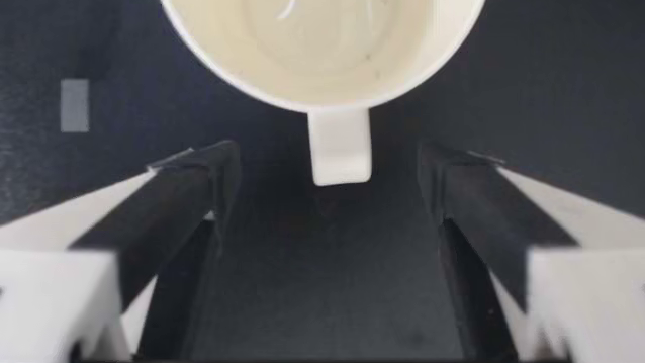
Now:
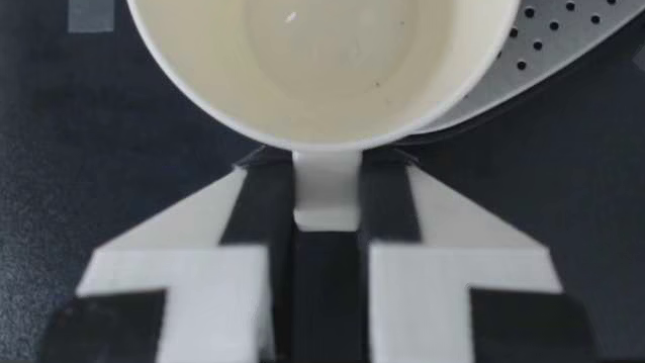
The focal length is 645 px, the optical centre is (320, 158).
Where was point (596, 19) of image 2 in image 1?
out of view
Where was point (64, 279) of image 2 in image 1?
out of view
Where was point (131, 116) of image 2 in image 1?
out of view
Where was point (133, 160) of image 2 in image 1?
out of view
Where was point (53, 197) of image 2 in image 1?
out of view
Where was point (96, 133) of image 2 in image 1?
out of view
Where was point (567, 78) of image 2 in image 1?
out of view
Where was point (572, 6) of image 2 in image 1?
out of view
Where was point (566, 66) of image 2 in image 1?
out of view
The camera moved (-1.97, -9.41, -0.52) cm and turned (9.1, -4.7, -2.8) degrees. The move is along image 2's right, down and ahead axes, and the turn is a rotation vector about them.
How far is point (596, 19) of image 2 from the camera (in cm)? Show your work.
Same point in image 1: out of view, so can't triangulate
Estimated depth ≈ 21.6 cm
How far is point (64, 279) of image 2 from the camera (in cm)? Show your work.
Same point in image 1: out of view, so can't triangulate
Estimated depth ≈ 25.3 cm
